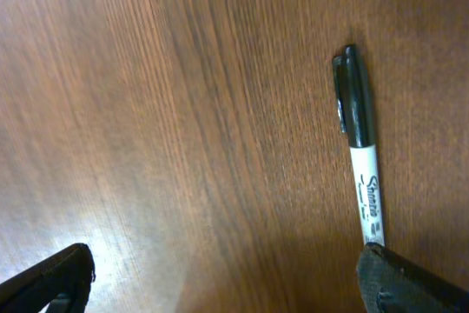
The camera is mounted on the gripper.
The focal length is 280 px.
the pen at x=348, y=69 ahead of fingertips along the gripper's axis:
0.072 m
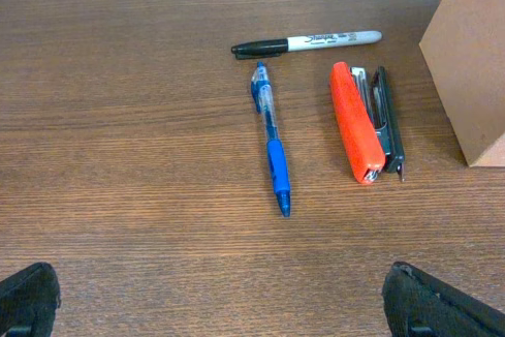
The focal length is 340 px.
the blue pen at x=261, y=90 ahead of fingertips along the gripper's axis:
0.198 m
